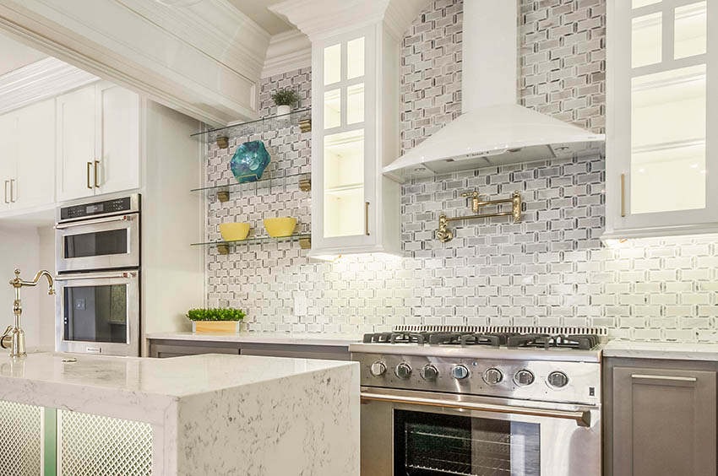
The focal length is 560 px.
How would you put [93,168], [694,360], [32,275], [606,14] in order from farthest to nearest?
1. [32,275]
2. [93,168]
3. [606,14]
4. [694,360]

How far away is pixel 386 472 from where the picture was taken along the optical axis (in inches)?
103

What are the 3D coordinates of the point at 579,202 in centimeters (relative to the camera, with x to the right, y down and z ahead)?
(111, -18, 282)

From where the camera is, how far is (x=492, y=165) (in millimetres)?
2998

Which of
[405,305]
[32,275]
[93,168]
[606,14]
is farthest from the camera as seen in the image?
[32,275]

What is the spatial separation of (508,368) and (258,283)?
1958 mm

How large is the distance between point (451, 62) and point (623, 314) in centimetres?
163

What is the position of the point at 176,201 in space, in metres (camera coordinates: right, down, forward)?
(-1.25, -0.25, 3.85)

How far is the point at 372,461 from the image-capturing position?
2646 mm

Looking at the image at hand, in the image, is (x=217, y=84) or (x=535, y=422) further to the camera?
(x=217, y=84)

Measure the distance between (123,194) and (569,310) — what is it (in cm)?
283

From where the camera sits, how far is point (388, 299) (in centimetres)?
329

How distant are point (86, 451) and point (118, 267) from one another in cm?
238

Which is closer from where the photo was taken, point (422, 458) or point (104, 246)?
point (422, 458)

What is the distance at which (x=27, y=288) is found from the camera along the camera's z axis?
497cm

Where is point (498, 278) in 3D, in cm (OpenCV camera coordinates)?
(74, 22, 298)

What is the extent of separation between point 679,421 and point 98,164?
3.61 meters

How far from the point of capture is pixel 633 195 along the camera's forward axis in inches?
94.7

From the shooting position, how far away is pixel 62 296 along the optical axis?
3.96 m

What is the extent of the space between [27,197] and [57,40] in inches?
79.4

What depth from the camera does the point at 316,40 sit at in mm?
3299

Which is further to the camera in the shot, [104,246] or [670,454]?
[104,246]

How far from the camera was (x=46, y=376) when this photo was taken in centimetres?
137
